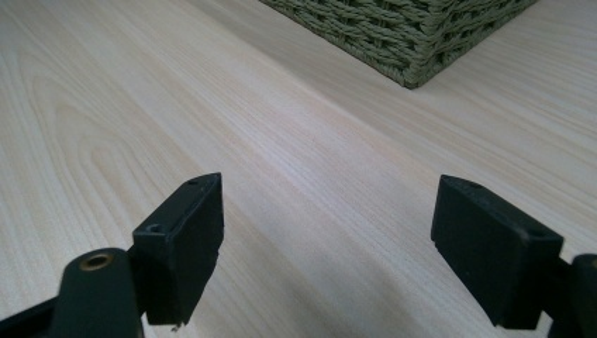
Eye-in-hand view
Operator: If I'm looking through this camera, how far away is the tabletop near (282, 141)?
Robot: The distance from the camera to the tabletop near (282, 141) comes out to 171 millimeters.
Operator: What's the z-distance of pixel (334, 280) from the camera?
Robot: Along the camera's viewing axis, pixel (334, 280) is 127 millimeters out.
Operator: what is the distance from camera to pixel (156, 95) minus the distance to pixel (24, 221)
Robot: Along the optical axis, pixel (156, 95) is offset behind pixel (24, 221) by 47 millimeters.
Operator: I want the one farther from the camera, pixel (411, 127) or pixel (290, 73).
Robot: For pixel (411, 127) versus pixel (290, 73), the deeper object is pixel (290, 73).
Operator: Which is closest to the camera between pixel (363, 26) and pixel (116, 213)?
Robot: Between pixel (363, 26) and pixel (116, 213), the one closer to the camera is pixel (116, 213).
